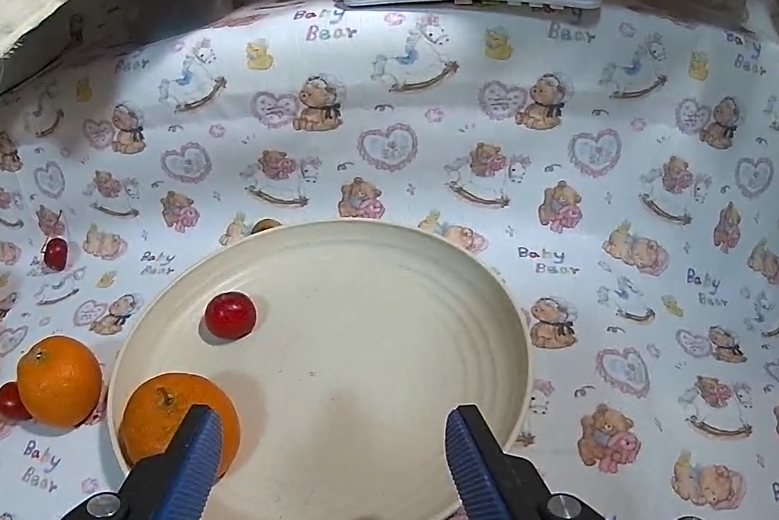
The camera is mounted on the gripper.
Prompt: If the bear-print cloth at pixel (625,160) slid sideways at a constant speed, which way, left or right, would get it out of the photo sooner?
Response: right

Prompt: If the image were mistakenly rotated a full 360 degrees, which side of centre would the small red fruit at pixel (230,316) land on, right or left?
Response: left

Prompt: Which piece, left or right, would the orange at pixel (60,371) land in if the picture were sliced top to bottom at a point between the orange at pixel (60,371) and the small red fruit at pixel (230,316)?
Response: left

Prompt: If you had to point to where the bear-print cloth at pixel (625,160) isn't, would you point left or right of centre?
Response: left

